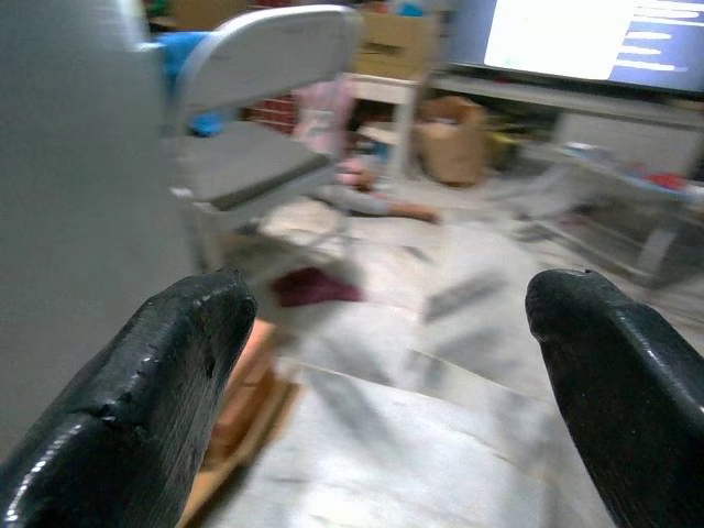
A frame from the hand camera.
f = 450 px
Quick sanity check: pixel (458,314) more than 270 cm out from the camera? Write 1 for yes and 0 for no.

0

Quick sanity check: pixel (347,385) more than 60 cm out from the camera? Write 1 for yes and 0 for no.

1

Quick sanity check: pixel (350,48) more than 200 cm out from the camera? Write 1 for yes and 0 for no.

0

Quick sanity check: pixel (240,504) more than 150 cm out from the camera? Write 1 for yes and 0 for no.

0

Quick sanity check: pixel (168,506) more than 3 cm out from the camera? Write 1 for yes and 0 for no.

1

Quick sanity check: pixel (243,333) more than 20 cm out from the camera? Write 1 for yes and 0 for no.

0

